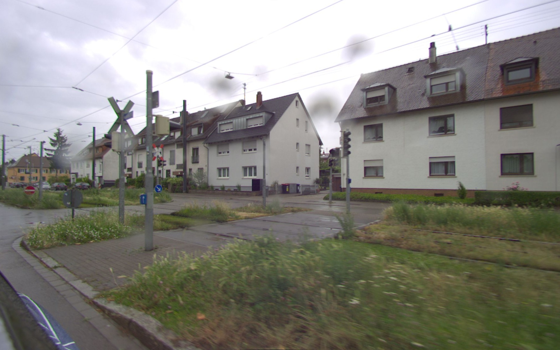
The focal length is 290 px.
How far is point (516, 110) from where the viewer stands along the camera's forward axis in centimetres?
1741

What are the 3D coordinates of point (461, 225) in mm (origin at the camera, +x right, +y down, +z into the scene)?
(5629, 1516, 8812)

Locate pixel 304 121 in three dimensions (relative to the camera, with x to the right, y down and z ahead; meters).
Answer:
(3.53, -6.14, 35.24)

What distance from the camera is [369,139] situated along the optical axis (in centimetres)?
2331

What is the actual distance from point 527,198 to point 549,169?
12.3 ft

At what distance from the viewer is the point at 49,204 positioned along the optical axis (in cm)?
1571

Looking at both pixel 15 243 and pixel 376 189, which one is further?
pixel 376 189

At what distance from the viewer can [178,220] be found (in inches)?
438

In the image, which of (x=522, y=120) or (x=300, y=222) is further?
(x=522, y=120)

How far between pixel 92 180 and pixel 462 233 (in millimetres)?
59417

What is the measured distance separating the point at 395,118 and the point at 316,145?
1565 cm

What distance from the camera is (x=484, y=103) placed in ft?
60.3

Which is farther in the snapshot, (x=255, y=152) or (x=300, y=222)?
(x=255, y=152)

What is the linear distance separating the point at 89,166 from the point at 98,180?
6.64 m

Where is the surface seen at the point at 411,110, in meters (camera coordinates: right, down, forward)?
(9.64, -4.40, 20.63)

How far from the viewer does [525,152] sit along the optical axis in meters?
17.0

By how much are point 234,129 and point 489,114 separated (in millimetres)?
24800

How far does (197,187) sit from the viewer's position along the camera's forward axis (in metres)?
38.2

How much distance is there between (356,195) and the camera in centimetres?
2111

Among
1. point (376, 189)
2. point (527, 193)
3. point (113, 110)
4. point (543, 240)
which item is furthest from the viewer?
point (376, 189)

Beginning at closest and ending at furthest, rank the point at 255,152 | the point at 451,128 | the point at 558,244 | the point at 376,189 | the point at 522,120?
the point at 558,244
the point at 522,120
the point at 451,128
the point at 376,189
the point at 255,152

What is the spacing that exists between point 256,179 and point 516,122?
22.0m

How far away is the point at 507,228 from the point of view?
26.3 ft
